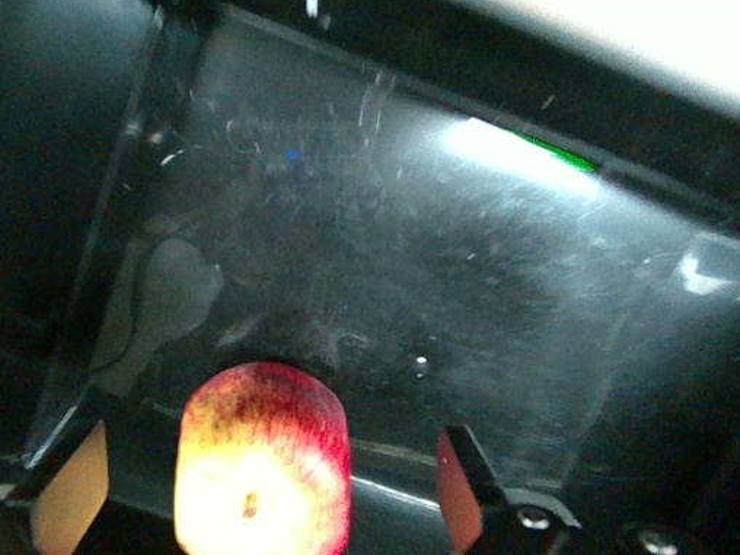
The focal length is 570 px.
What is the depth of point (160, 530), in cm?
26.0
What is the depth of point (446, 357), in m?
0.243
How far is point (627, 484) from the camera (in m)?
0.254
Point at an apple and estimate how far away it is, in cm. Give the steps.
Pixel: (262, 493)
Endpoints: (175, 473), (350, 473)
Size in pixels = 350 - 175 = 175 px
Real size ≈ 6.0 cm
Depth = focal length · real size / size in pixels = 570 · 6.0 / 175 = 19.5 cm
